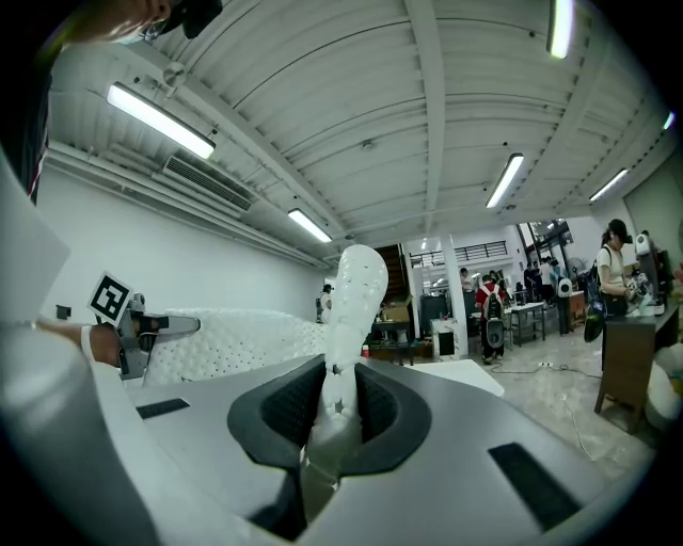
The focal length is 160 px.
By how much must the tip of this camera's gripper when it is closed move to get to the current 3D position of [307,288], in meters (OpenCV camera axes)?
(-0.884, 0.327, 4.270)

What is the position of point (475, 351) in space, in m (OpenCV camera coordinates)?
(2.735, 1.555, 2.520)

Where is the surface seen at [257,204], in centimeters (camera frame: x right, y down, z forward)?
(-129.4, -110.8, 225.6)

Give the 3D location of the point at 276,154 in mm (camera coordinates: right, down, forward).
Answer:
(-673, -1285, 1418)

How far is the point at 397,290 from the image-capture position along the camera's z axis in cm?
461.3

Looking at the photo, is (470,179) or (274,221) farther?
(274,221)

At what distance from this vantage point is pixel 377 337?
3.443 meters

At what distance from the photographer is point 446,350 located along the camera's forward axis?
7.731ft

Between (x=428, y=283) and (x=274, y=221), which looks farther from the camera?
(x=428, y=283)

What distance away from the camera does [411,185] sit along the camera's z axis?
2.109 metres

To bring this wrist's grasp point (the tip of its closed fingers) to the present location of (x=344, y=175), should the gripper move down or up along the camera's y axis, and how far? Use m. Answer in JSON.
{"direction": "up", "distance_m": 1.355}

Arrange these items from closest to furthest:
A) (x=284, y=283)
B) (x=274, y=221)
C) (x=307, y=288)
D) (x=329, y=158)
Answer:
(x=329, y=158) < (x=274, y=221) < (x=284, y=283) < (x=307, y=288)

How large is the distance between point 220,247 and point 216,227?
35.0 cm

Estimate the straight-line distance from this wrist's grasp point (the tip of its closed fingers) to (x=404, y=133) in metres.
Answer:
2.067

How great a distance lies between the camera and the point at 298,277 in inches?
160.35

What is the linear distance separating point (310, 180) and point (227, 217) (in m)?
1.310

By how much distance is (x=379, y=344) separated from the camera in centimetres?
306.3

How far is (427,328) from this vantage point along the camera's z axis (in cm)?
309.5

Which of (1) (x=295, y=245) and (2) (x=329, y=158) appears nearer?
(2) (x=329, y=158)

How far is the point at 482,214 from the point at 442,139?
267.6 centimetres

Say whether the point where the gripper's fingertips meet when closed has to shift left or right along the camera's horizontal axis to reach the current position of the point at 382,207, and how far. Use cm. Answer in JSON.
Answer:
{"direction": "right", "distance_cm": 75.1}

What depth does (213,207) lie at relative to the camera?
5.876ft

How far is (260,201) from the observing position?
2200 millimetres

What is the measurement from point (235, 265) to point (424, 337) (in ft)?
13.068

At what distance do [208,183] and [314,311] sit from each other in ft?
12.403

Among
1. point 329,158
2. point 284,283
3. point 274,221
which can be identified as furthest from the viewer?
point 284,283

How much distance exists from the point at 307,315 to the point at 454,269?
363.4cm
